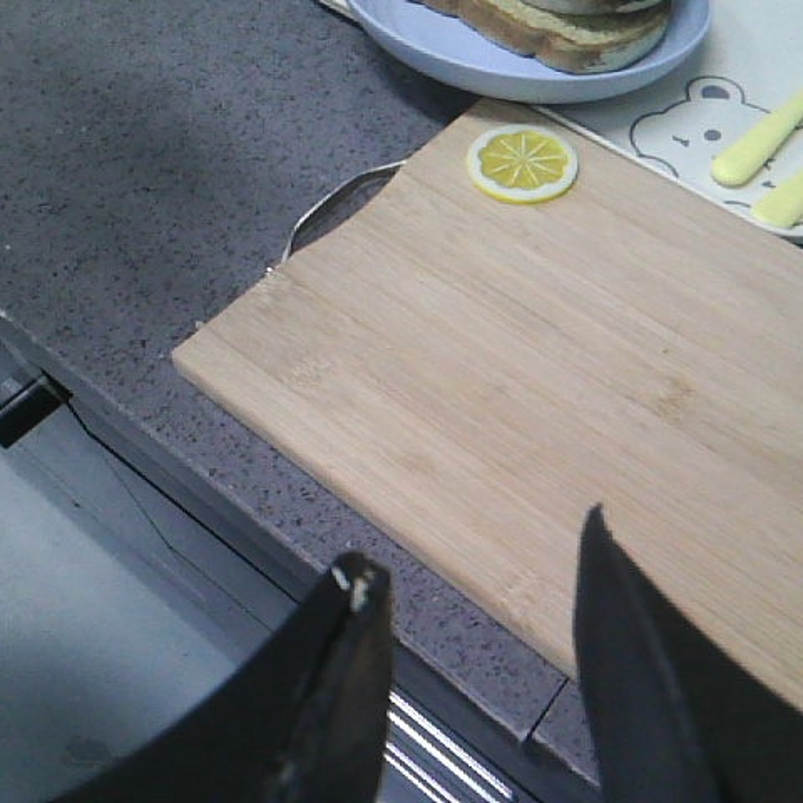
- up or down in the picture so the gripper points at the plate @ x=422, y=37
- up
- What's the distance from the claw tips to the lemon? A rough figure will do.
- 350 mm
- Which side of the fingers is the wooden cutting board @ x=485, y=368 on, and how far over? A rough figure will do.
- right: 5 mm
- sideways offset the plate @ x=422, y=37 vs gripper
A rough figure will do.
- left: 30 mm
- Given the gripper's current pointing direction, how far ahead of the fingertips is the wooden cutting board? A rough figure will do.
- 245 mm
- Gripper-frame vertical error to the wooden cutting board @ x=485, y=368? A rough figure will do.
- down: 51 mm
